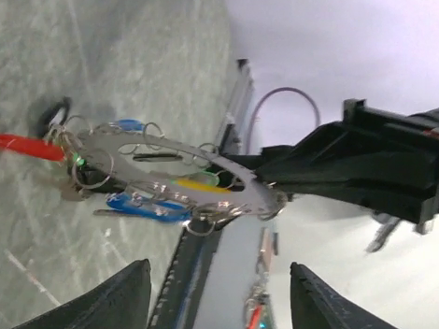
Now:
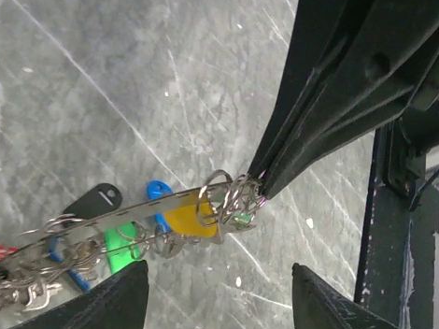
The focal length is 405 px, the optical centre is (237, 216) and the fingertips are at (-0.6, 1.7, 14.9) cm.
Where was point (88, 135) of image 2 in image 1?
[53, 43]
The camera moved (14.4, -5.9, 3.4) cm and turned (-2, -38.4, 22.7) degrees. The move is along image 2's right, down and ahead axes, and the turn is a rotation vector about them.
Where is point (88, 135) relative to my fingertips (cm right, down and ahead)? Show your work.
Same point in image 1: (53, 43)
Lens distortion: small
Corrected for the turn = (53, 43) rotated by (2, 38.4, -22.7) degrees = (280, 71)
Shift in x = 280 - 88 = 192 px
Pixels from centre = 280 - 237 = 43 px
Depth = (focal length * move right - pixels from centre * move ahead) / shift = (405 * 14.4 - 43 * 3.4) / 192 = (5832 - 146.2) / 192 = 5685.8 / 192 = 29.6 cm
Right of the camera = (x - centre x) * depth / focal length = (88 - 237) * 29.6 / 405 = -10.9 cm
Down from the camera = (y - centre y) * depth / focal length = (135 - 216) * 29.6 / 405 = -5.9 cm
From the fingertips = (right, down, depth) - fingertips = (-10.9, -5.9, 29.6) - (-0.6, 1.7, 14.9) = (-10.3, -7.6, 14.7) cm
Between the fingers? no
